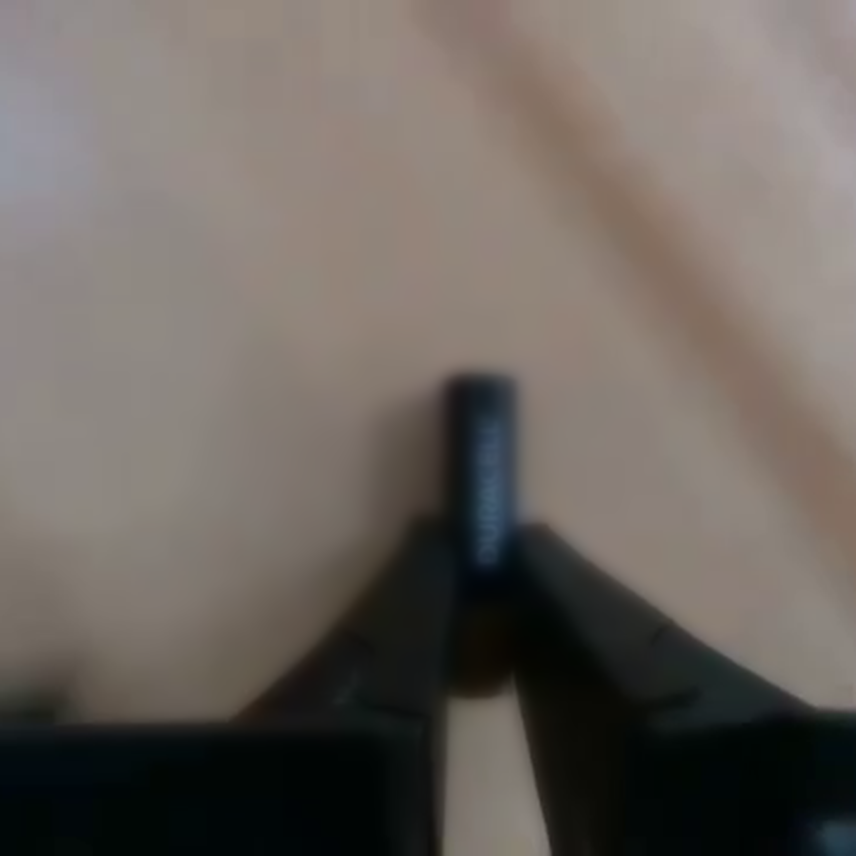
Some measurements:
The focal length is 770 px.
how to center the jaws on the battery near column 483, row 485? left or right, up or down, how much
0.2 cm left; 1.8 cm up
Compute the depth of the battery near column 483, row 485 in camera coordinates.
9.0 cm
